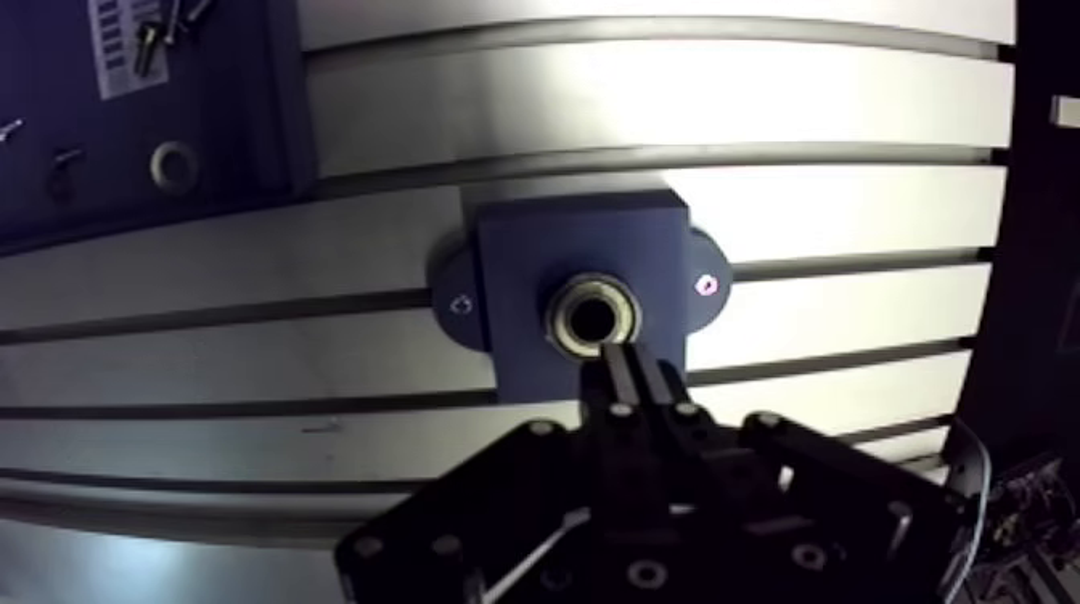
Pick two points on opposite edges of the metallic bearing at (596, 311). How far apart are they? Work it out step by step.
True size ≈ 3.3 cm
Endpoints: (548, 335), (632, 295)
Apparent size = √((632 − 548)² + (335 − 295)²) = 93 px
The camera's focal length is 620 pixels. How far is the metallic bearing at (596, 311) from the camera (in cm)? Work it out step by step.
Depth = focal length × true size ÷ apparent size = 620 × 3.3 ÷ 93 = 22.0 cm
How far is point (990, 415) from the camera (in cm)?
142.8
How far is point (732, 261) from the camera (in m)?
0.24
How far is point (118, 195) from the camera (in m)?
0.22
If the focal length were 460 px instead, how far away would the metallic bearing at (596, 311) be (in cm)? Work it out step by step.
Depth = focal length × true size ÷ apparent size = 460 × 3.3 ÷ 93 = 16.3 cm
